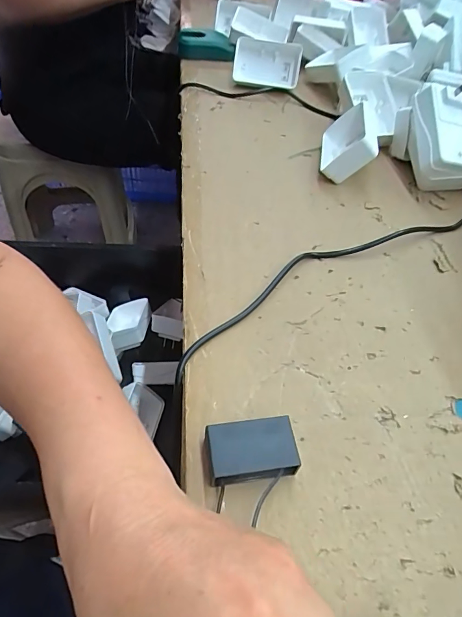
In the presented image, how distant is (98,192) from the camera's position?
43.52 inches

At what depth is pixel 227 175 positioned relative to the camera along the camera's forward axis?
0.43 meters

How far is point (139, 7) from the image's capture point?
1250mm

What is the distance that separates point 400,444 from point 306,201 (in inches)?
10.05

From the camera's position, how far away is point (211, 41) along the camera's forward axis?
628mm

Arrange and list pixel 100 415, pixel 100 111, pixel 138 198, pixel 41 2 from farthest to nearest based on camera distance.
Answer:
pixel 138 198 → pixel 100 111 → pixel 41 2 → pixel 100 415

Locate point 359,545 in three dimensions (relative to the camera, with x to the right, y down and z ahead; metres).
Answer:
(0.066, 0.121, 0.209)

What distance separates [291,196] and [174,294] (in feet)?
0.92

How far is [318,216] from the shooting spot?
1.276 ft

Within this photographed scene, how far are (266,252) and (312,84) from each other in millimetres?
384

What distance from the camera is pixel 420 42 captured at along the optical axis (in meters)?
0.52

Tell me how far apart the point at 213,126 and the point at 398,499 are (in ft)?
1.49

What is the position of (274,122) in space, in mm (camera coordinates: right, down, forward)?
(56, -237, 520)

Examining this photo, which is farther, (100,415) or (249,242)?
(249,242)

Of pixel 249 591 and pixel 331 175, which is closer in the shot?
pixel 249 591

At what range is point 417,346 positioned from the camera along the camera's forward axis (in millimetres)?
298

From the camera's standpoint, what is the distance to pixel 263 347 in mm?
285

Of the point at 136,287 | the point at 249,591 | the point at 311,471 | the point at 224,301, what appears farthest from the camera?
the point at 136,287

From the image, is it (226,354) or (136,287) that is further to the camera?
(136,287)

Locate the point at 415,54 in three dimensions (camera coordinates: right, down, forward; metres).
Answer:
(0.241, -0.330, 0.531)

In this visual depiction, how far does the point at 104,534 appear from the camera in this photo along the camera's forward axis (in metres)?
0.14

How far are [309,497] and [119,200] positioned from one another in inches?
42.74

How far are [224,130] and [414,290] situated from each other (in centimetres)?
31.6
